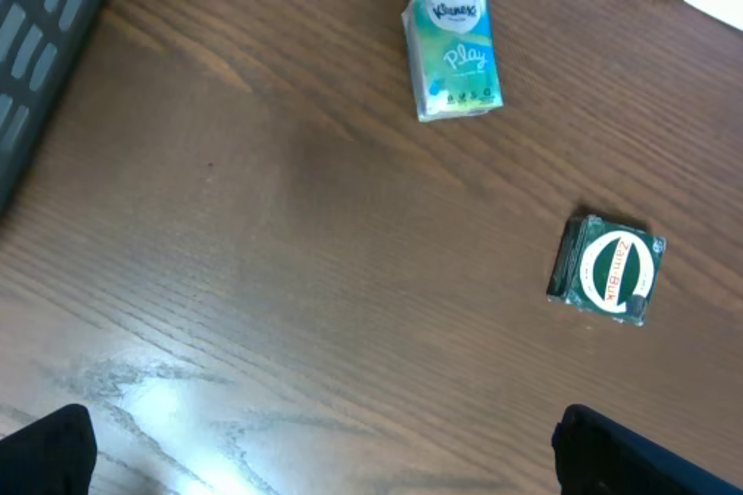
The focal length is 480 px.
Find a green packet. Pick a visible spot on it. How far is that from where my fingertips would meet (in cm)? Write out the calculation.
Where the fingertips would meet: pixel (315, 435), depth ≈ 9.5 cm
Green packet: pixel (452, 60), depth ≈ 29.7 cm
Ahead = object depth - fingertip depth = 29.7 - 9.5 = 20.2 cm
Right of the fingertips ≈ 8.4 cm
Down from the fingertips ≈ -16.2 cm
Distance = sqrt(ahead^2 + right^2 + down^2) = sqrt(20.2^2 + 8.4^2 + (-16.2)^2) = 27.2 cm
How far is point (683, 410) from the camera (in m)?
0.366
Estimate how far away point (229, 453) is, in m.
0.323
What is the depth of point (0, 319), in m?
0.302
